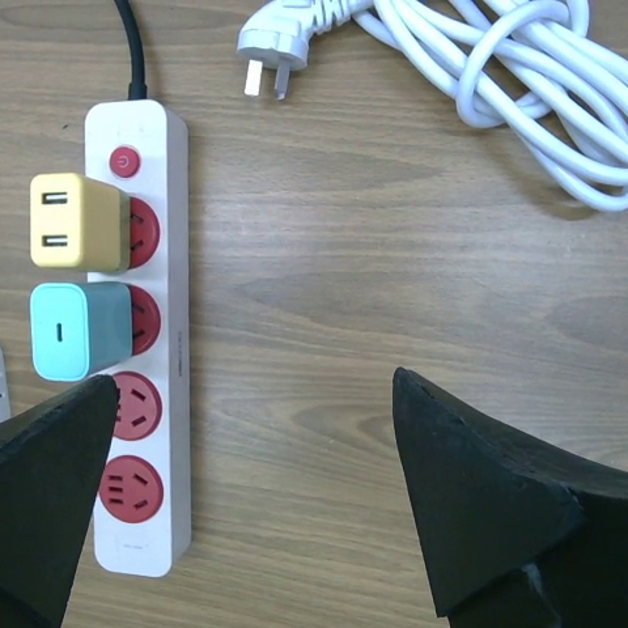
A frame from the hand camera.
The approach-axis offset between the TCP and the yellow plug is 9.1 cm.
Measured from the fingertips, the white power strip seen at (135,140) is 16.6 cm away.
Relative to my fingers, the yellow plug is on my left.
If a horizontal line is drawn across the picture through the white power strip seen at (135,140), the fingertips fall below it.
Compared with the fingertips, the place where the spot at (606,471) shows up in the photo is lower.
